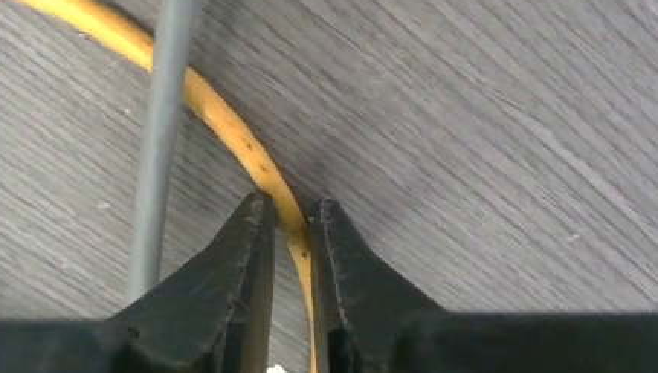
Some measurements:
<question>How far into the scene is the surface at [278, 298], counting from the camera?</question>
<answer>0.163 metres</answer>
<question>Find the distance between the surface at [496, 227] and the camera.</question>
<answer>0.160 metres</answer>
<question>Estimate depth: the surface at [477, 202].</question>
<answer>0.157 metres</answer>
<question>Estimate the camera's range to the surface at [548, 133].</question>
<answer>0.150 metres</answer>
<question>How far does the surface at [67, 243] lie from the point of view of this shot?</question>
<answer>0.151 metres</answer>
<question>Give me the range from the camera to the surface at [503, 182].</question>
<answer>0.155 metres</answer>
